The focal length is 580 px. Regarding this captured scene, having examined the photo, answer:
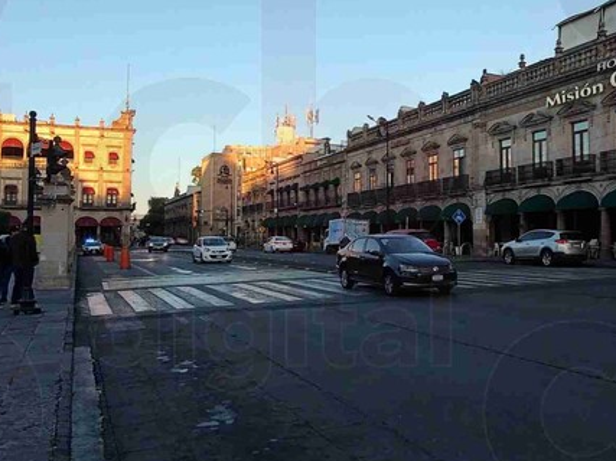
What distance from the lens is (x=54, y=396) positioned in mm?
5442

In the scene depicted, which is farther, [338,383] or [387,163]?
[387,163]

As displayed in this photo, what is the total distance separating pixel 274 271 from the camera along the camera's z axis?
24.2m

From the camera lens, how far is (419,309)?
38.5 feet

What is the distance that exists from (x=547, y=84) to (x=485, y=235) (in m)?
10.0

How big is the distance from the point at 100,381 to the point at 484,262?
87.4 feet

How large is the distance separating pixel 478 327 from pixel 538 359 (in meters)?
2.28

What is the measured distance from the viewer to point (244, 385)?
6.19m

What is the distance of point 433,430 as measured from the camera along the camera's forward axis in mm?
4718

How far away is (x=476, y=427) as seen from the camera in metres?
4.78

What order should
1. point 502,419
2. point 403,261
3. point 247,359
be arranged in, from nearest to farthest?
point 502,419 < point 247,359 < point 403,261

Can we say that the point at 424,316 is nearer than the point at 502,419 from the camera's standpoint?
No

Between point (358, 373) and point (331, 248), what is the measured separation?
1638 inches

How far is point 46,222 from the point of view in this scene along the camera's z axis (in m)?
16.4

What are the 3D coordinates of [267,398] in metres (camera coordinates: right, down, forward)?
(-0.40, 1.63, 5.69)

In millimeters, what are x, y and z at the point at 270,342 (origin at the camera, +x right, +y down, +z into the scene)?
(-554, 1626, 8511)

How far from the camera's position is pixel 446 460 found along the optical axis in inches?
162

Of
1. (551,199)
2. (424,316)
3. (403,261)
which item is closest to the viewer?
(424,316)

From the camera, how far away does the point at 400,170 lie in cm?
4857

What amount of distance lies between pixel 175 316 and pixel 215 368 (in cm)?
475

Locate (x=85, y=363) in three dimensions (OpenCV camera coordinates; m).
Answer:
(-2.86, 1.71, 7.38)

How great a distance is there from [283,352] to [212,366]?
1.09 metres

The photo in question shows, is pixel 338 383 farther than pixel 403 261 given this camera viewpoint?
No
